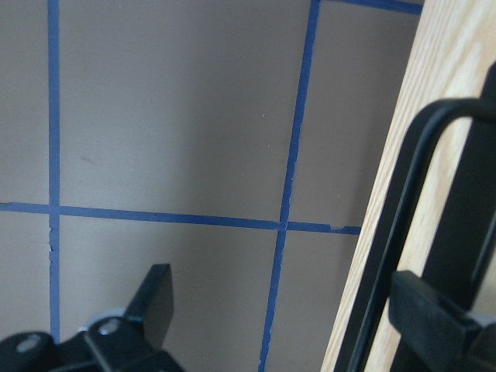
### gripper has to go right for the handle at (402, 201)?
Yes.

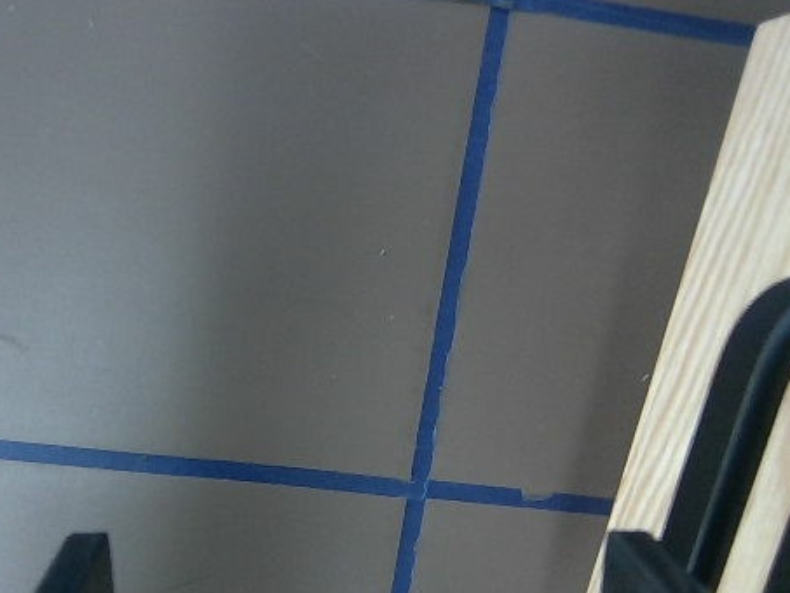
### gripper has to go right for the handle at (754, 393)?
Yes.

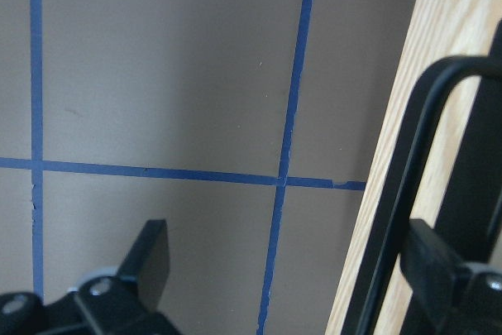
### gripper has to go right for the handle bar at (412, 166)?
Yes.

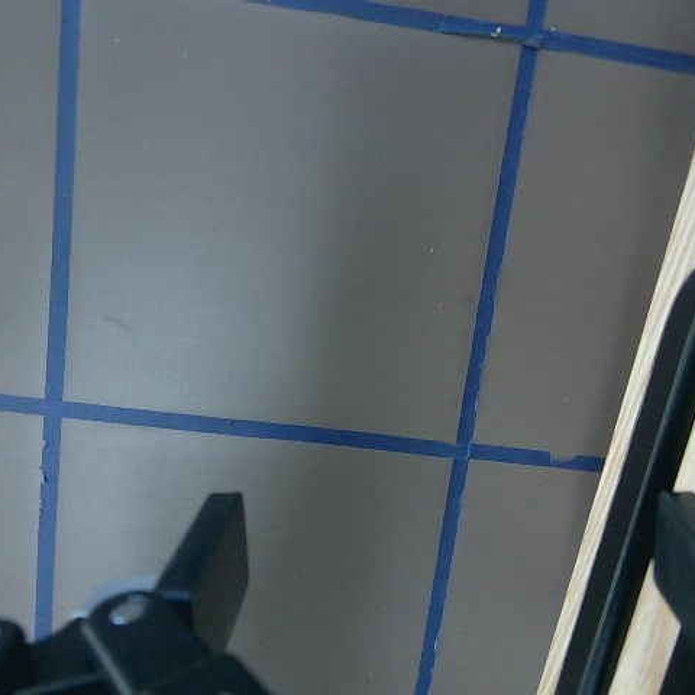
### gripper has to go right for the handle bar at (676, 377)?
Yes.

